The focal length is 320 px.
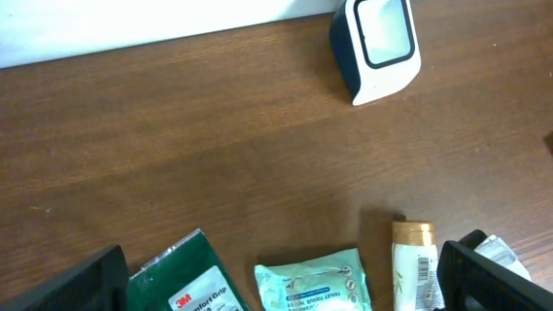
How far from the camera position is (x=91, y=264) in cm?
8.1

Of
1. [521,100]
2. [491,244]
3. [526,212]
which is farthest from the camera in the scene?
[521,100]

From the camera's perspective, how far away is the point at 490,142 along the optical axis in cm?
45.3

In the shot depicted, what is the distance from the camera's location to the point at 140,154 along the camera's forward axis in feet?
1.211

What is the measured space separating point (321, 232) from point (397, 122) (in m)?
0.186

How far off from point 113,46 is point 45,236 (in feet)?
0.744

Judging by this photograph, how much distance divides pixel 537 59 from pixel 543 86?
1.82 inches

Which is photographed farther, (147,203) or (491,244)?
(147,203)

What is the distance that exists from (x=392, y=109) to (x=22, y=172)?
453mm

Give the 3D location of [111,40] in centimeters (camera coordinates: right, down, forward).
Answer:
(-19.4, -13.5, 37.0)

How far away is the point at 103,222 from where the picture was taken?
1.147 feet

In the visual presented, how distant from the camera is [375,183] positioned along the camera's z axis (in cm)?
41.1

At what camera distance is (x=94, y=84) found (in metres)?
0.375

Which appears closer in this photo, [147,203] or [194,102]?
[147,203]

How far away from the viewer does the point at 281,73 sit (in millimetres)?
417

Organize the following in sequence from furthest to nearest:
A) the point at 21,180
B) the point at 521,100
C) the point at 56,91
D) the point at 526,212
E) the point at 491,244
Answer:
the point at 521,100 > the point at 526,212 > the point at 56,91 > the point at 21,180 > the point at 491,244

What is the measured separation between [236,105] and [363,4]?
0.630 ft

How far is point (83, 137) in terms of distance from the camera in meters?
0.362

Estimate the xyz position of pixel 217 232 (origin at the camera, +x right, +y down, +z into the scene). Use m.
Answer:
(-0.068, 0.089, 0.367)

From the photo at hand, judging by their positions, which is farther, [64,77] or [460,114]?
[460,114]

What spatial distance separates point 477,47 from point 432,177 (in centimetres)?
23.3

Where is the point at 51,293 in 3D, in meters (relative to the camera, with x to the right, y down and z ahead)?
(-0.047, 0.029, 0.068)

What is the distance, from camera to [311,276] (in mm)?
349
